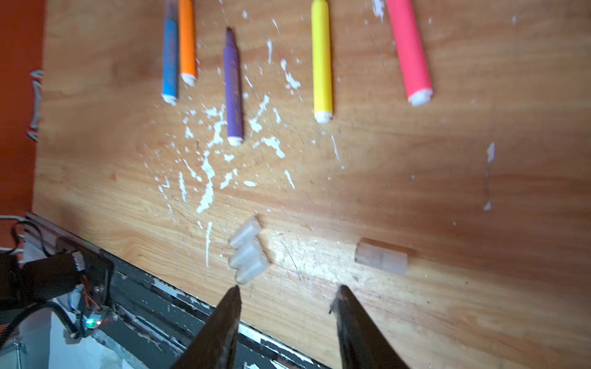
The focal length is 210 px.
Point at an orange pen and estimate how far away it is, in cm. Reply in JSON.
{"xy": [185, 14], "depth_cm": 25.5}
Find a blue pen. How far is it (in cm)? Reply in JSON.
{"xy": [171, 26], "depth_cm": 26.8}
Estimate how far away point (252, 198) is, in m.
0.218
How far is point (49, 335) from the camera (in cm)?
42.7
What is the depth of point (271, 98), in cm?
21.1
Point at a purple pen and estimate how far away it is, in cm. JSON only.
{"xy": [231, 51], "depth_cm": 22.1}
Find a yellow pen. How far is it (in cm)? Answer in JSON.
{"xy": [321, 18], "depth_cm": 17.7}
